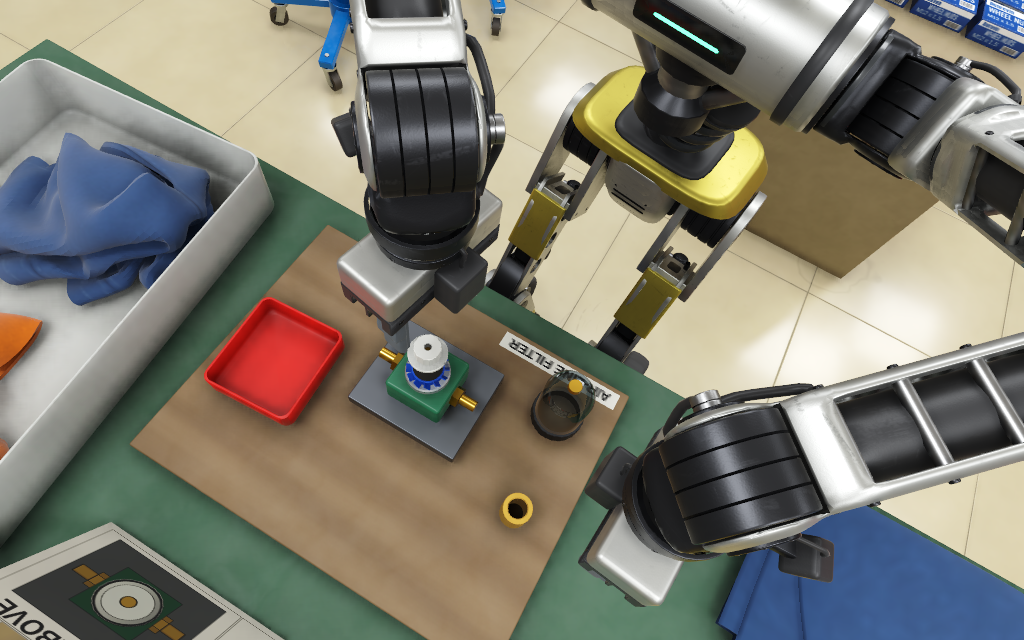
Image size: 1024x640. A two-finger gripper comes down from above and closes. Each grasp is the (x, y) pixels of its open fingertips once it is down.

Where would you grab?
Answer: [[505, 484], [507, 543]]

